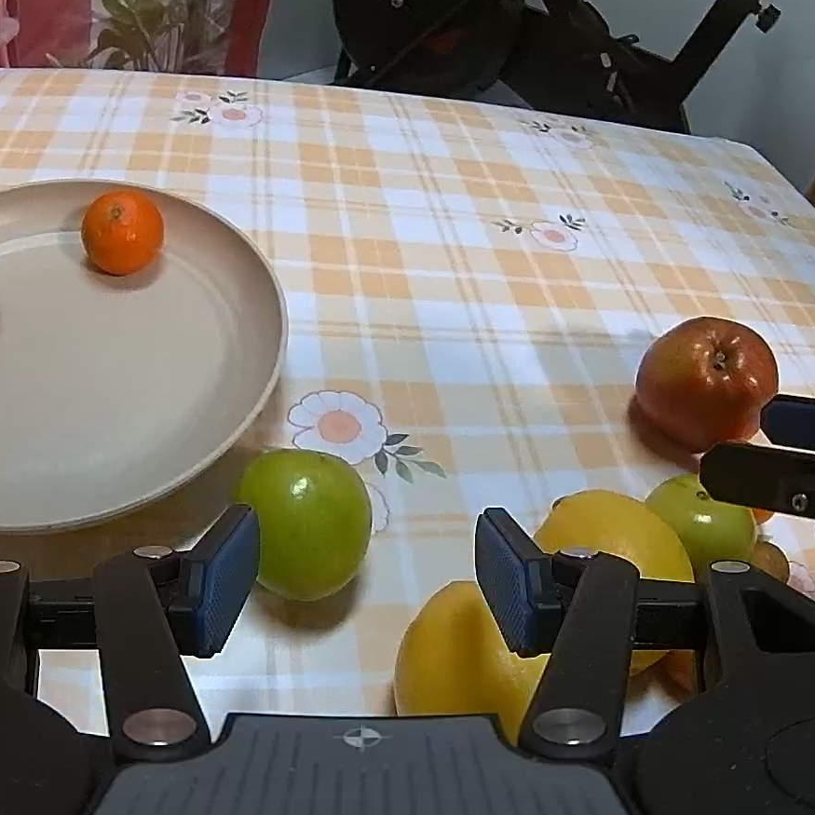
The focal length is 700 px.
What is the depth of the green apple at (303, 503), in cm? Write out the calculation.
Real size ≈ 4.8 cm
Edges: (288, 448), (330, 597)
Size in pixels = sqrt((330 - 288)^2 + (597 - 448)^2) = 155 px
Depth = focal length * real size / size in pixels = 700 * 4.8 / 155 = 21.7 cm
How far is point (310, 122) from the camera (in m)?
0.466
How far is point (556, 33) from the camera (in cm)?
120.7
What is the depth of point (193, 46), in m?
0.933
